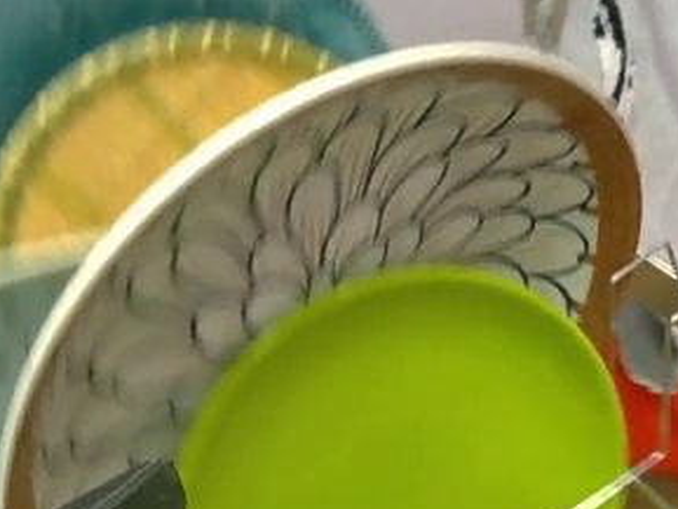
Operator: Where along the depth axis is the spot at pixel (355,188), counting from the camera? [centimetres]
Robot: Looks like 24.6 cm.
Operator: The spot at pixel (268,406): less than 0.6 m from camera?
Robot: Yes.
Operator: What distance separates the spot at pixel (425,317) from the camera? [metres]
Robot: The camera is 0.271 m from the spot at pixel (425,317).
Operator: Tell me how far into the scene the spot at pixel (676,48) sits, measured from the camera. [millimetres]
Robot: 509 mm or so.
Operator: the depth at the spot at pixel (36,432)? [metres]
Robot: About 0.201 m from the camera.
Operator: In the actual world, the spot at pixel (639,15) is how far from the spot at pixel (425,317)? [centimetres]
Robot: approx 26.7 cm
